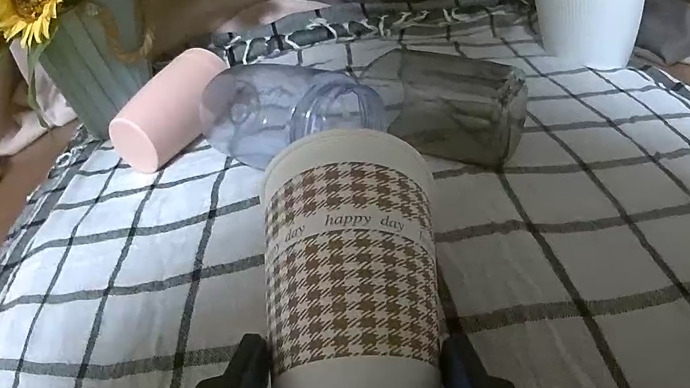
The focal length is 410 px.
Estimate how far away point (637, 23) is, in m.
0.31
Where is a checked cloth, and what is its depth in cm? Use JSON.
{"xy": [621, 254], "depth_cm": 16.6}
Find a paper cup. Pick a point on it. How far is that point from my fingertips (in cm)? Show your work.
Where the fingertips would meet: pixel (353, 345), depth ≈ 13.1 cm
Paper cup: pixel (353, 267), depth ≈ 11.4 cm
Forward = object depth - fingertip depth = 11.4 - 13.1 = -1.7 cm
Right of the fingertips ≈ 0.0 cm
Down from the fingertips ≈ -2.7 cm
Straight-line distance = √(forward² + right² + down²) = √((-1.7)² + 0.0² + (-2.7)²) = 3.2 cm
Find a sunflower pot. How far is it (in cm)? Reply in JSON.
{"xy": [95, 57], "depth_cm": 32.6}
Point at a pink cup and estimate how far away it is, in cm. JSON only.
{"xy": [160, 110], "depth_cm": 28.1}
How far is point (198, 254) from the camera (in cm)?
21.6
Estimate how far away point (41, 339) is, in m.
0.18
